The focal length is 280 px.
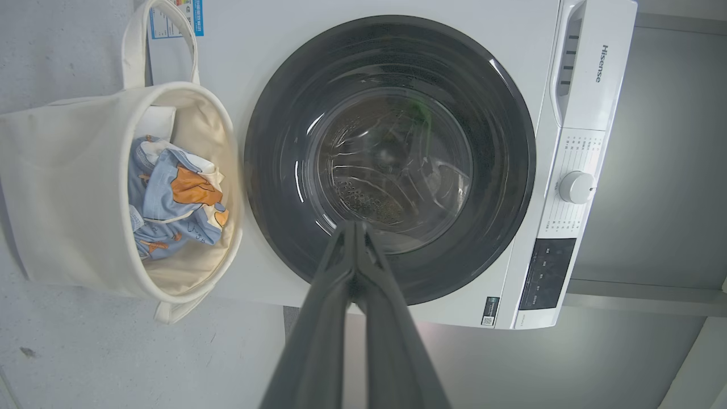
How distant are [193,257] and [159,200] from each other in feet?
0.546

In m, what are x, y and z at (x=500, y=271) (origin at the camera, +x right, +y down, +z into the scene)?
(0.263, 0.144, 0.532)

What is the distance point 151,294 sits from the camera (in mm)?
339

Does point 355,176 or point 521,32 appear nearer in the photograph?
point 521,32

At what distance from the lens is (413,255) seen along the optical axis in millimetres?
525

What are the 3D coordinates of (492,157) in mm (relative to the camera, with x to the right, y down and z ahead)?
(218, -66, 468)

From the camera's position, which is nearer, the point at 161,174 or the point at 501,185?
the point at 161,174

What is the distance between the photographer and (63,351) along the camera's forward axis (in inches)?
16.28

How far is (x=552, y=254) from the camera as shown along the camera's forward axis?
1.707 ft

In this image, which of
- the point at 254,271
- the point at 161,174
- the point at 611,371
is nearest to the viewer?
the point at 161,174

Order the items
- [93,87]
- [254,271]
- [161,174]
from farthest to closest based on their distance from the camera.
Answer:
1. [254,271]
2. [93,87]
3. [161,174]

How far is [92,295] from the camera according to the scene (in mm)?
459

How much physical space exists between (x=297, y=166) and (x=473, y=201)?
32.5cm

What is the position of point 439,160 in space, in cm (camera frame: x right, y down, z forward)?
(14.1, -6.7, 51.5)

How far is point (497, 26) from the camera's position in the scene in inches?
16.57

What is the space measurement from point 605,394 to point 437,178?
1381 millimetres

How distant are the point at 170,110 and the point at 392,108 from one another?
0.377 m

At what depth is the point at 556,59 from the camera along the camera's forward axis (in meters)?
0.435

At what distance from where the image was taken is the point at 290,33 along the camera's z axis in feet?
1.554

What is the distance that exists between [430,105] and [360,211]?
0.785ft

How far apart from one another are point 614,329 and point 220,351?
4.764 feet

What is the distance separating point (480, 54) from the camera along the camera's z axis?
0.414 meters

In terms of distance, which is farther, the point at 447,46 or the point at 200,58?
the point at 200,58
